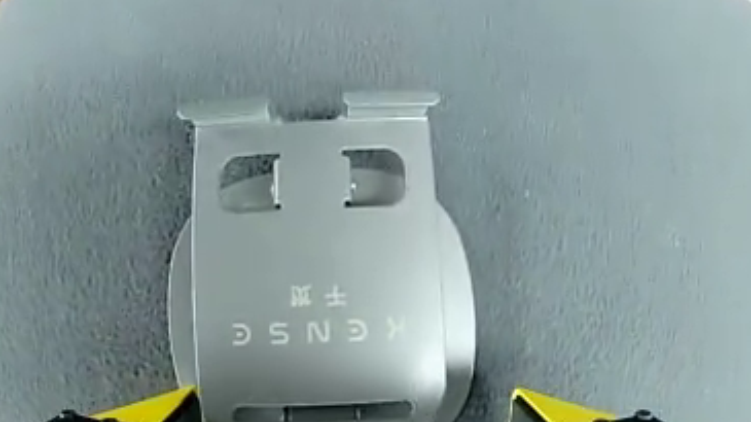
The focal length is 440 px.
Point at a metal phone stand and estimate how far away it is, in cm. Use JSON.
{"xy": [317, 303], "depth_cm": 9.7}
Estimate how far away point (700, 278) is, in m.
0.119
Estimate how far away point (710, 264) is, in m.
0.120
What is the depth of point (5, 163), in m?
0.114
